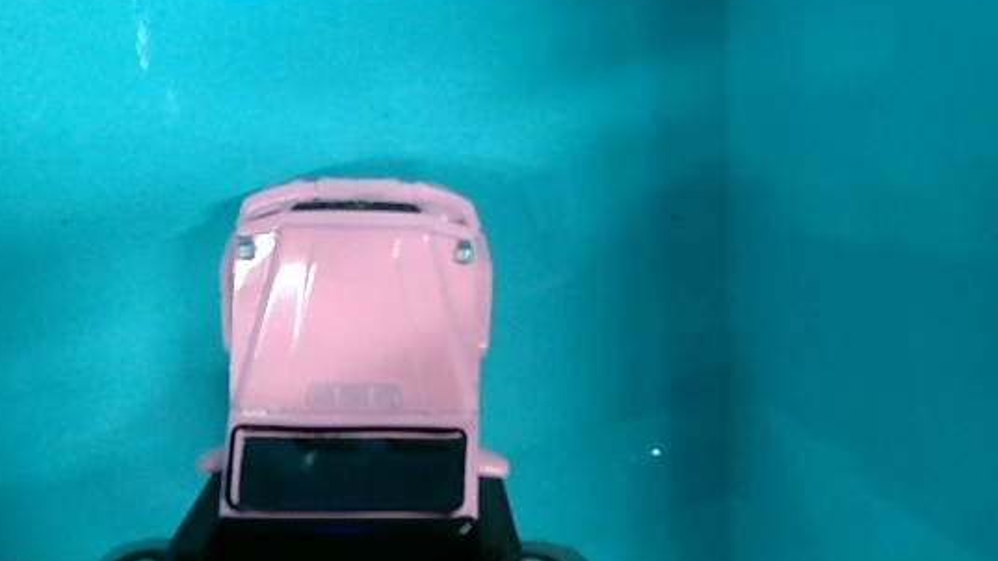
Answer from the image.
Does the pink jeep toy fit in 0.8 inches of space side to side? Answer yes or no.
no
